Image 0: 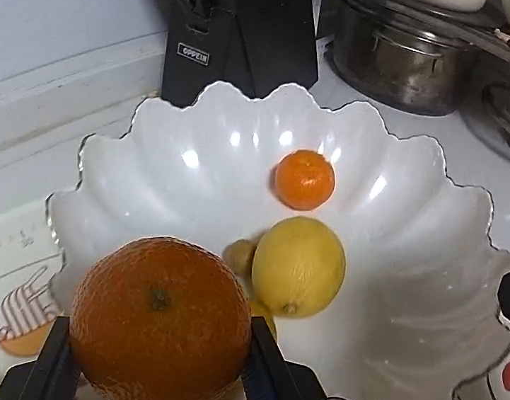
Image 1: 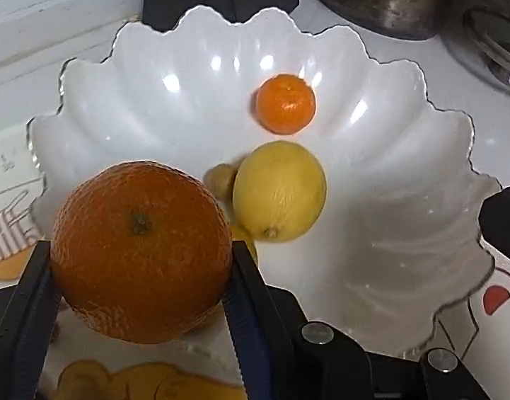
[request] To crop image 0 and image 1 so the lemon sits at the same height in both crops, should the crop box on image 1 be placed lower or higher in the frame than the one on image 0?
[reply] Higher
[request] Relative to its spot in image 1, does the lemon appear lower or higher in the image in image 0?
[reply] Lower
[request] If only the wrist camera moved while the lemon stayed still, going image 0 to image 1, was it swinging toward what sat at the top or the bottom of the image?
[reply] The bottom
